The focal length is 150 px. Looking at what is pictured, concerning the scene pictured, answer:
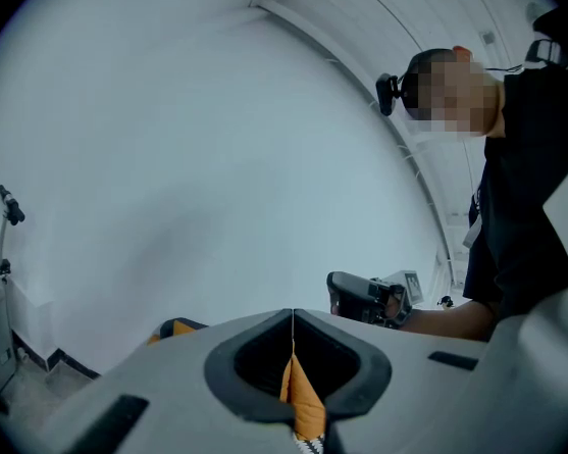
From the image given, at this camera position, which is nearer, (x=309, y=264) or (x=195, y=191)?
(x=195, y=191)

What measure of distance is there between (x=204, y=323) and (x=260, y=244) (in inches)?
16.52

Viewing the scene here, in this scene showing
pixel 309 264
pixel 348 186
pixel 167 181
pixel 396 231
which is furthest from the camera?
pixel 396 231

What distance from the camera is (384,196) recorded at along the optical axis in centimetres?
121.5

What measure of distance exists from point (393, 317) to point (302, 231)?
24.39 inches

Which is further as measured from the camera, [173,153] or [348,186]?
[348,186]

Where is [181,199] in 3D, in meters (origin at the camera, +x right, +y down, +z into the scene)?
(-0.396, -0.109, 0.535)

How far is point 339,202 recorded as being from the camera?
0.929m

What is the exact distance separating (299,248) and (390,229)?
1008 mm

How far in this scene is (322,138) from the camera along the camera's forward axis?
90.0cm

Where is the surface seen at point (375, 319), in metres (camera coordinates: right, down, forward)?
(0.140, 0.142, 0.191)

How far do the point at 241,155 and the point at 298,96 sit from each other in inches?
24.15

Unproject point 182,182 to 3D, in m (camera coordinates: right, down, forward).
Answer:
(-0.398, -0.179, 0.538)

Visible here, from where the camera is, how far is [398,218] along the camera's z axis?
133.0 centimetres

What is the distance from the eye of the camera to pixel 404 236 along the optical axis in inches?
55.00

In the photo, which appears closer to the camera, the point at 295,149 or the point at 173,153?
the point at 173,153

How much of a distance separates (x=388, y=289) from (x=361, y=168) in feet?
3.638

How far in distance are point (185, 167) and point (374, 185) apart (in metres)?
1.290

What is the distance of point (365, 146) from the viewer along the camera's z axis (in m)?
1.112

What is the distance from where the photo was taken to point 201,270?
0.554 metres

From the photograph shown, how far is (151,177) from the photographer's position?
1.568 feet

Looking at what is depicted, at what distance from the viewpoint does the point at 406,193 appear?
4.750 feet

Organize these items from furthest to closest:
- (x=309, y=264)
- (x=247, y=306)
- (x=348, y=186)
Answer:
(x=348, y=186)
(x=309, y=264)
(x=247, y=306)
